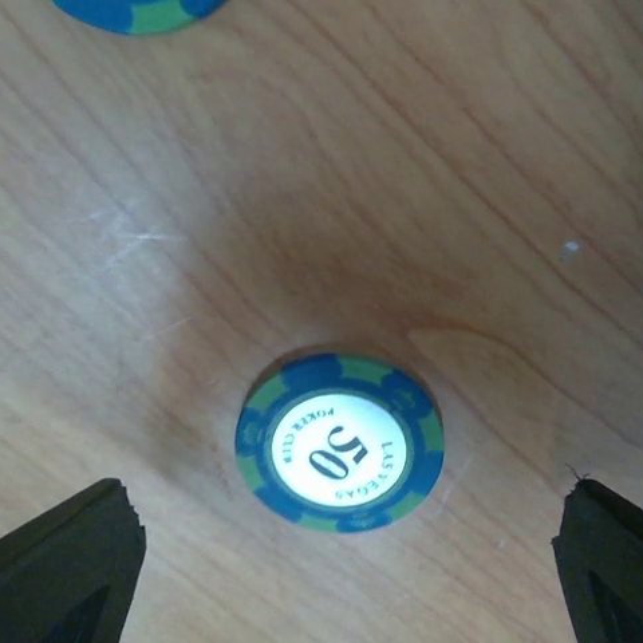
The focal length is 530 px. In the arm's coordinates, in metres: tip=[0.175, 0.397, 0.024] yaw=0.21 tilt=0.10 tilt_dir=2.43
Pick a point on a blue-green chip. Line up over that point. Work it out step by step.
Blue-green chip: at (338, 434)
Where the gripper would land: (349, 483)
Offset right in the image ≈ -0.002 m
Offset up in the image ≈ 0.011 m
Image right, in the arm's axes = (cos(yaw), sin(yaw)) = (cos(0.21), sin(0.21)) = (0.978, 0.208)
Image up, in the arm's axes = (-sin(yaw), cos(yaw)) = (-0.208, 0.978)
Move = offset right × image right + offset up × image up = -0.002 × (0.978, 0.208) + 0.011 × (-0.208, 0.978) = (-0.004, 0.010) m
Target = tip + move = (0.175, 0.397) + (-0.004, 0.010) = (0.171, 0.407) m
Length of the move = √((-0.004)² + 0.010²) = 0.011 m
Lined up to begin with (within 0.02 m)? 0.011 < 0.02, so yes
